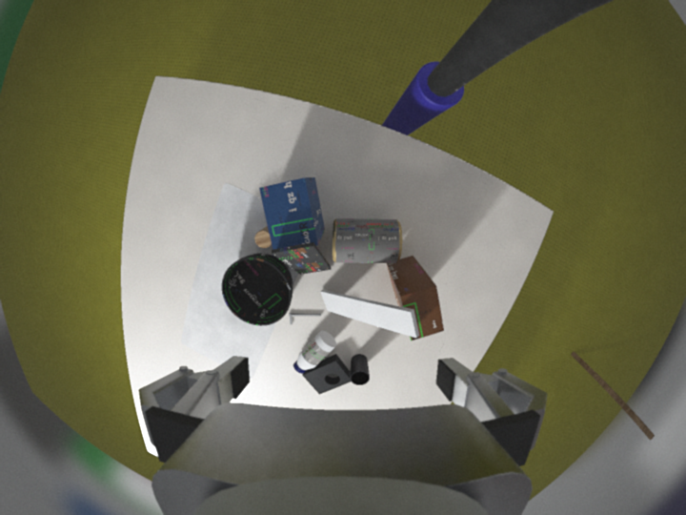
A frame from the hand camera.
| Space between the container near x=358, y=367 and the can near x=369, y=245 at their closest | 218 millimeters |
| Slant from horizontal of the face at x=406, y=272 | 90 deg |
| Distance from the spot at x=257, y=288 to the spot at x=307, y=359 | 172 millimeters |
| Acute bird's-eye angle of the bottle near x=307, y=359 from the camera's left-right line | 50 deg |
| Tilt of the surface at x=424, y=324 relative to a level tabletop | 0 deg |
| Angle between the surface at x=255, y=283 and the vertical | 90 deg |
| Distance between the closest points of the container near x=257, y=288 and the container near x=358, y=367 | 178 millimeters |
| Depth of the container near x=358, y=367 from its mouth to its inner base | 54 millimeters |
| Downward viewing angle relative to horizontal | 73 deg |
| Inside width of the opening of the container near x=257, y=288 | 126 millimeters |
